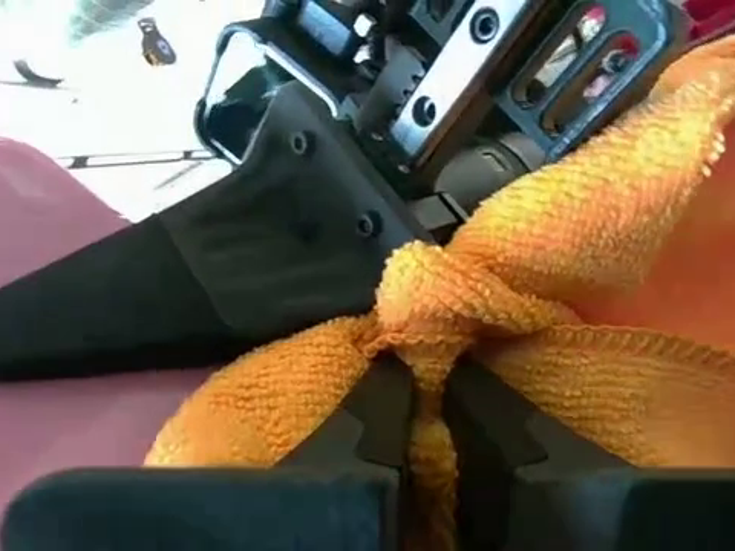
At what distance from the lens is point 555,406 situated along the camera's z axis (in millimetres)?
85

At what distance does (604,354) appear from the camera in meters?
0.090

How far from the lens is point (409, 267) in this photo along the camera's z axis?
8.7 centimetres

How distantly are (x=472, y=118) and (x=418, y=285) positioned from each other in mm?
47

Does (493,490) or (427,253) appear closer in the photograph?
(493,490)

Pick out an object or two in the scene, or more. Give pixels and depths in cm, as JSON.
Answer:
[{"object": "fabric", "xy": [446, 312], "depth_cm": 8.6}]

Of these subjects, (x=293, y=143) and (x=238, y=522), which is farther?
(x=293, y=143)

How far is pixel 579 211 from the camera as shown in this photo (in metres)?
0.091

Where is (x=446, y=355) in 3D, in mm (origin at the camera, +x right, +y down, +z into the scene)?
(14, 15, 90)

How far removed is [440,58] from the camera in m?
0.110

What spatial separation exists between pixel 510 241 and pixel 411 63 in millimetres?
53

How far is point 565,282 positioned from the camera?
9.6 cm

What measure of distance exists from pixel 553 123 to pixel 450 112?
22mm

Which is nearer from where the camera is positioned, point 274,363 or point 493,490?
point 493,490

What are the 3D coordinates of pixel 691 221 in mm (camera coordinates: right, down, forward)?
(72, -12, 108)

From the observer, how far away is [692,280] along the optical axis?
112mm

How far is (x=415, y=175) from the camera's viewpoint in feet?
0.364

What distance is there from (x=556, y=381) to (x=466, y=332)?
0.059ft
